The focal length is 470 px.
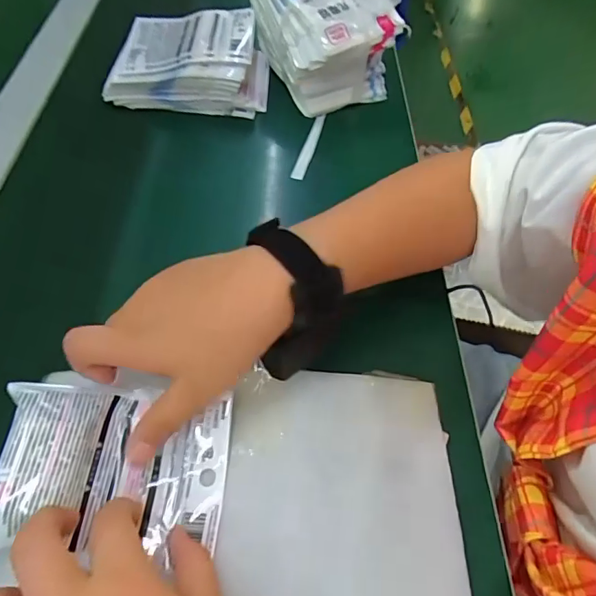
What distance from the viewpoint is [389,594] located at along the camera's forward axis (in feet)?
0.887

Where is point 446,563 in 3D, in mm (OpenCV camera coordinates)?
(86, 153, 279)

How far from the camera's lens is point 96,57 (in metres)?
0.968

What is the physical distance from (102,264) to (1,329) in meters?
0.156

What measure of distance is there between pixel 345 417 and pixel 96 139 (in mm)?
407

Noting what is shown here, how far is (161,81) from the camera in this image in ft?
1.579

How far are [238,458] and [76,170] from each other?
0.408 meters

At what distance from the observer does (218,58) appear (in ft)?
1.552

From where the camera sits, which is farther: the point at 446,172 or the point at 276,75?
the point at 276,75

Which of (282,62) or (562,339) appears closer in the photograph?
(562,339)

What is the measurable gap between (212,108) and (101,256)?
24.2 centimetres

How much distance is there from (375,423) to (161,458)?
5.30 inches

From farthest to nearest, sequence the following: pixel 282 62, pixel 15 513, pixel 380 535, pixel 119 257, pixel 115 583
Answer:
pixel 119 257 > pixel 282 62 > pixel 380 535 > pixel 15 513 > pixel 115 583

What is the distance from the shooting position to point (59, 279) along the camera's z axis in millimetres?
616

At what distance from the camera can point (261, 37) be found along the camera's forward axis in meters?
0.540

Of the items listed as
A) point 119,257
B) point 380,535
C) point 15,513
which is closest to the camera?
point 15,513

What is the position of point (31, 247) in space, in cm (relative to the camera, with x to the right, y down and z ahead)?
(-32.8, -6.4, 59.2)

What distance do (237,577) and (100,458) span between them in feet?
0.343

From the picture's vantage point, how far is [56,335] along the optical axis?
0.645 meters

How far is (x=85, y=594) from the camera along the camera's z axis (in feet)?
0.664

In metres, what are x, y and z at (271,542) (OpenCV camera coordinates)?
(-0.014, 0.137, 0.275)

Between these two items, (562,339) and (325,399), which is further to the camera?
(325,399)

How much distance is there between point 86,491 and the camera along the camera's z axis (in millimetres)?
277
